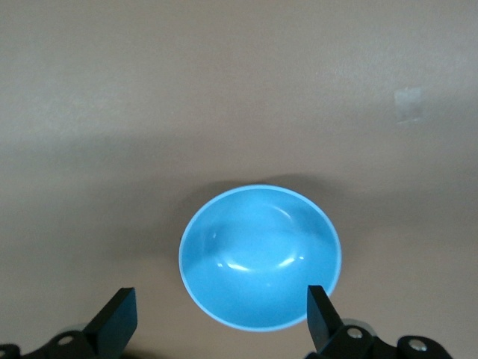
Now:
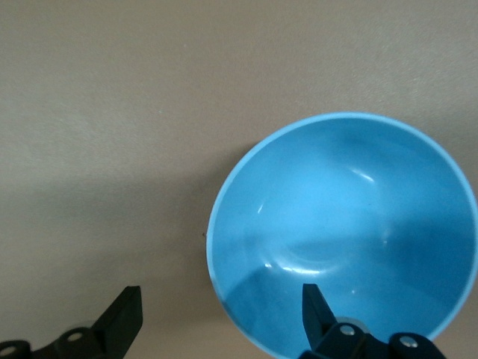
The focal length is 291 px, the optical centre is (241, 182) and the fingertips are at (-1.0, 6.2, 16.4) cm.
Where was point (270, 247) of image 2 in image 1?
[222, 254]
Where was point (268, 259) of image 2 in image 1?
[220, 260]
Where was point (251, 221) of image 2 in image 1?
[209, 237]
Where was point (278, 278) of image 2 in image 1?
[226, 272]
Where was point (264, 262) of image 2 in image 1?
[217, 263]
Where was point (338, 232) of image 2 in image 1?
[267, 247]
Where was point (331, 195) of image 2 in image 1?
[264, 224]
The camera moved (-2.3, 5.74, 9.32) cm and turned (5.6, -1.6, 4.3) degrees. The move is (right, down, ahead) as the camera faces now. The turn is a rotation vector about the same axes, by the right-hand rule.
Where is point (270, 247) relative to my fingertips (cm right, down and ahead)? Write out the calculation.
In image 1: (222, 254)
Lens distortion: small
With the camera's turn undone = (222, 254) rotated by (-5.6, 1.6, -4.3) degrees = (236, 286)
Shift in y = 286 - 247 = 39 px
Pixels from centre = 286 - 182 = 104 px
Depth = (focal length * move down - pixels from centre * move ahead) / shift = (291 * 5.74 - 104 * 9.32) / 39 = (1670.34 - 969.28) / 39 = 701.06 / 39 = 18.0 cm
Right of the camera = (x - centre x) * depth / focal length = (270 - 241) * 18.0 / 291 = 1.8 cm
Down from the camera = (y - centre y) * depth / focal length = (247 - 182) * 18.0 / 291 = 4.0 cm
Offset = (right, down, depth) - fingertips = (1.8, 4.0, 18.0) - (-1.0, 6.2, 16.4) = (2.8, -2.2, 1.6) cm
Between the fingers? no
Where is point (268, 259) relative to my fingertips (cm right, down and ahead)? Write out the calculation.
In image 1: (220, 260)
Lens distortion: small
With the camera's turn undone = (220, 260) rotated by (-5.6, 1.6, -4.3) degrees = (235, 292)
Shift in x = 235 - 268 = -33 px
Pixels from centre = 235 - 241 = -6 px
Depth = (focal length * move right - pixels from centre * move ahead) / shift = (291 * (-2.3) - (-6) * 9.32) / (-33) = (-669.3 - (-55.92)) / (-33) = -613.38 / (-33) = 18.6 cm
Right of the camera = (x - centre x) * depth / focal length = (268 - 241) * 18.6 / 291 = 1.7 cm
Down from the camera = (y - centre y) * depth / focal length = (259 - 182) * 18.6 / 291 = 4.9 cm
Offset = (right, down, depth) - fingertips = (1.7, 4.9, 18.6) - (-1.0, 6.2, 16.4) = (2.7, -1.3, 2.2) cm
Between the fingers? no
